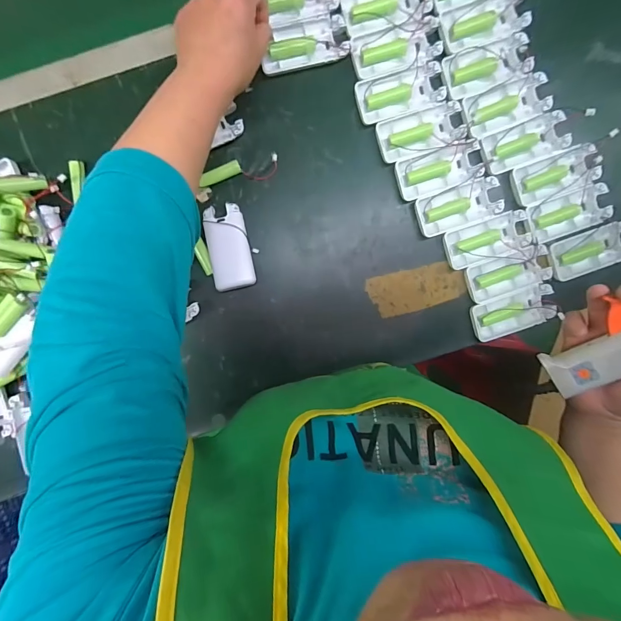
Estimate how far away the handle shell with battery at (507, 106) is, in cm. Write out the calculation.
Opposite edges: (464, 115), (547, 80)
Physical size ≈ 10.1 cm
Apparent size = sqrt((547 - 464)^2 + (115 - 80)^2) = 90 px
Focal length ≈ 360 px
Distance from the camera = focal length * physical size / apparent size = 360 * 10.1 / 90 = 40.4 cm
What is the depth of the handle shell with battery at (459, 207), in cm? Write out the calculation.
Opposite edges: (418, 221), (502, 191)
Physical size ≈ 10.2 cm
Apparent size = sqrt((502 - 418)^2 + (221 - 191)^2) = 89 px
Distance from the camera = focal length * physical size / apparent size = 360 * 10.2 / 89 = 41.3 cm
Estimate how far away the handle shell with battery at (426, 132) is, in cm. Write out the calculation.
Opposite edges: (378, 145), (462, 119)
Physical size ≈ 9.8 cm
Apparent size = sqrt((462 - 378)^2 + (145 - 119)^2) = 88 px
Distance from the camera = focal length * physical size / apparent size = 360 * 9.8 / 88 = 40.1 cm
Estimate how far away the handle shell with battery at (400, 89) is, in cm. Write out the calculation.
Opposite edges: (358, 112), (445, 87)
Physical size ≈ 10.0 cm
Apparent size = sqrt((445 - 358)^2 + (112 - 87)^2) = 91 px
Distance from the camera = focal length * physical size / apparent size = 360 * 10.0 / 91 = 39.6 cm
